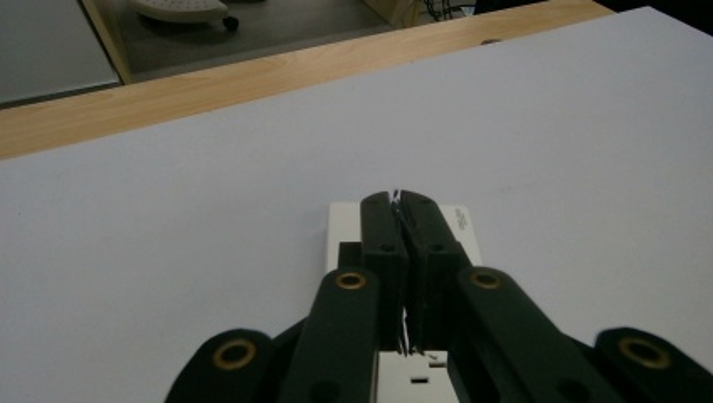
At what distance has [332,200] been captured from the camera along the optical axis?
0.814 feet

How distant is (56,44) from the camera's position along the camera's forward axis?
41.88 inches

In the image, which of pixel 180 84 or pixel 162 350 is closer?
pixel 162 350

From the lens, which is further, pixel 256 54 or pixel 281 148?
pixel 256 54

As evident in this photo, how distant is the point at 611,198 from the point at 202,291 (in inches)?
11.34

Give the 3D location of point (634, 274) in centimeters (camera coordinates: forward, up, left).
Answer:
(22.7, -4.7, -17.6)

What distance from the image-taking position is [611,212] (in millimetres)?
260

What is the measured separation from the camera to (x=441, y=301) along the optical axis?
7.9 centimetres

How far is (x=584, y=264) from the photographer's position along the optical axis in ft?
0.755

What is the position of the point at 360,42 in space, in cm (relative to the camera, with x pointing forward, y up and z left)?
(42.7, 18.6, -0.7)

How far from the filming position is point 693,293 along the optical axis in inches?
8.76

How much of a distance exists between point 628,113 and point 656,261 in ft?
0.574

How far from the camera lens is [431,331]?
0.261 feet

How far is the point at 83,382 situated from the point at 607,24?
636 mm

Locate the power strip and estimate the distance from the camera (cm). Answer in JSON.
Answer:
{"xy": [461, 225], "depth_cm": 21.2}

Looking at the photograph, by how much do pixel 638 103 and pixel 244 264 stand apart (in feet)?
1.300

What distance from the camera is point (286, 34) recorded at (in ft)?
5.416

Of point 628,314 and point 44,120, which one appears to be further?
point 44,120
